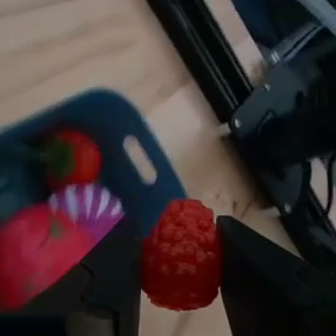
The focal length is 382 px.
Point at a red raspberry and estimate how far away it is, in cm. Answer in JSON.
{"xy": [179, 254], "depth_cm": 9.1}
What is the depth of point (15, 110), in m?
0.248
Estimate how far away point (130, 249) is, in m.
0.082
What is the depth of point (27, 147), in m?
0.221
